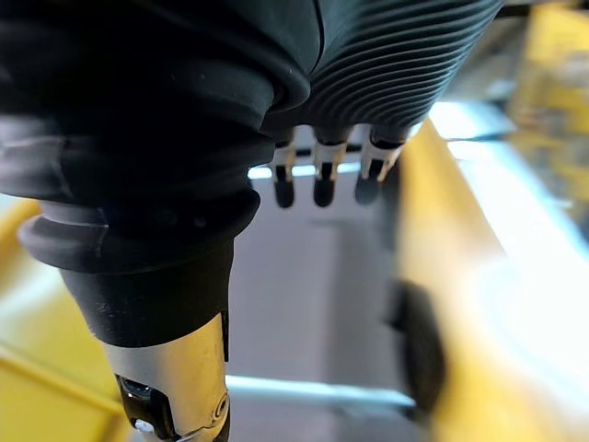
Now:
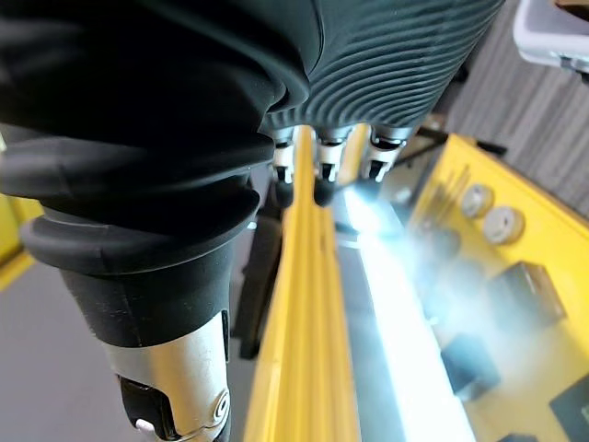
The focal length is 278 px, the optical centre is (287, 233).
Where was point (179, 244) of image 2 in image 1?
on the gripper
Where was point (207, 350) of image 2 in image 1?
on the gripper
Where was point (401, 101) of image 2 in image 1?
on the gripper
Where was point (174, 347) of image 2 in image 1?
on the gripper
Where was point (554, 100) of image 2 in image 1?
out of view
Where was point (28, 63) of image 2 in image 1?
on the gripper
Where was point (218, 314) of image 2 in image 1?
on the gripper
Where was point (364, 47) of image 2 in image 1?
on the gripper
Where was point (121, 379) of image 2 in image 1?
on the gripper
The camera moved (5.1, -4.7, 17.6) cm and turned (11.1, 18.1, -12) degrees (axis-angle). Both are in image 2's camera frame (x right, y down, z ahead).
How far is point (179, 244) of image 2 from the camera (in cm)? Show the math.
Match in image 1: it moves with the camera, so can't triangulate
Depth by eye ≈ 5.5 cm
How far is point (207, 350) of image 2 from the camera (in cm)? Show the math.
Match in image 1: it moves with the camera, so can't triangulate
Depth by eye ≈ 7.7 cm
